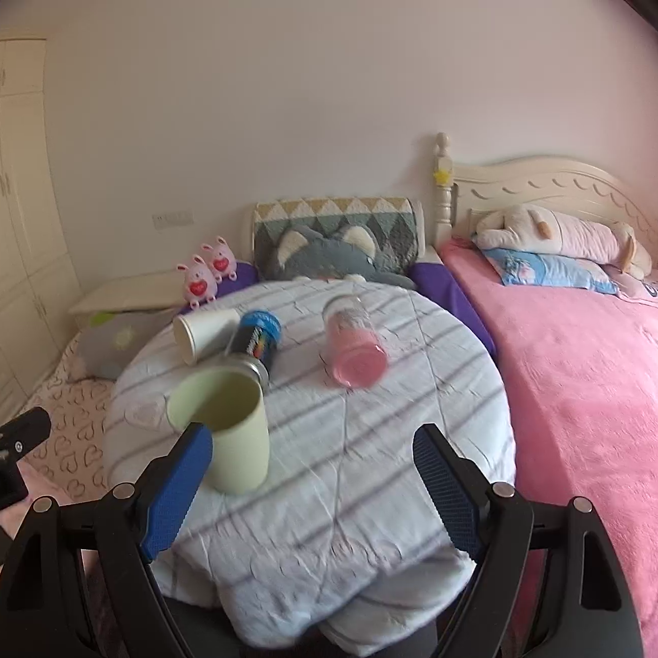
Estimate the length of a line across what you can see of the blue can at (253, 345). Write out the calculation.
True size ≈ 5.9 cm
Edge pixels: (231, 340), (276, 352)
Apparent size = sqrt((276 - 231)^2 + (352 - 340)^2) = 47 px
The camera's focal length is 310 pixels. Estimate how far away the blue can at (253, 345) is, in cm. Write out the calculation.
Depth = focal length * true size / apparent size = 310 * 5.9 / 47 = 38.9 cm
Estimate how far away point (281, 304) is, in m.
0.583
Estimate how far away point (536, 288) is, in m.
0.901
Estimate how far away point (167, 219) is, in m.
1.446
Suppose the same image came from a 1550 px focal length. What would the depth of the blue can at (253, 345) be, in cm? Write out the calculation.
Depth = focal length * true size / apparent size = 1550 * 5.9 / 47 = 194.6 cm
